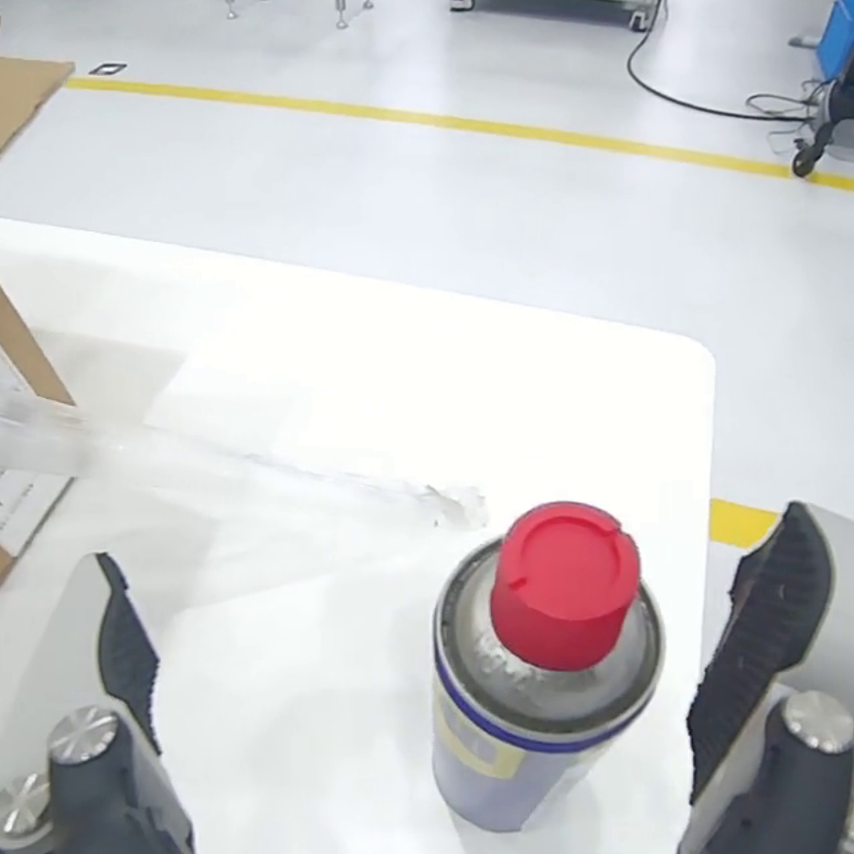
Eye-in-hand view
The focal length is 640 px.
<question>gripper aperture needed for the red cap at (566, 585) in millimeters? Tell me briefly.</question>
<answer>Somewhere near 32 millimetres.</answer>
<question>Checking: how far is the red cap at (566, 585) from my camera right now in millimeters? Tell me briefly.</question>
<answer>Around 145 millimetres.</answer>
